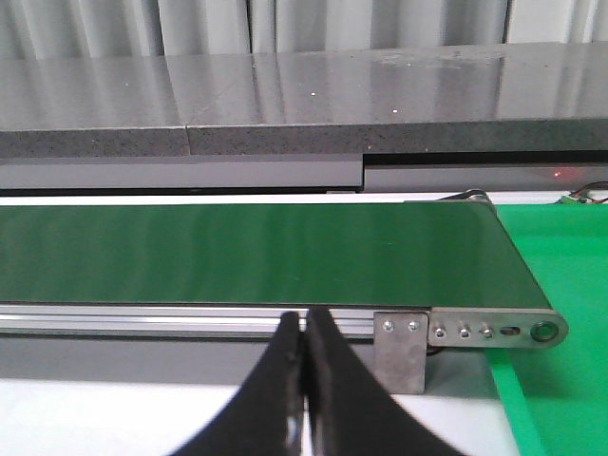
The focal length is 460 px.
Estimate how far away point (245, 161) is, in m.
0.619
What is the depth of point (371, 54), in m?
1.000
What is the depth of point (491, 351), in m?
0.307
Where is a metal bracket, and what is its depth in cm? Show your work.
Pixel: (400, 332)
Opposite edges: (374, 352), (426, 352)
Apparent span = 426 - 374 = 52 px
Physical span ≈ 3.4 cm
Distance = focal length · physical span / apparent span = 460 · 3.4 / 52 = 30.1 cm
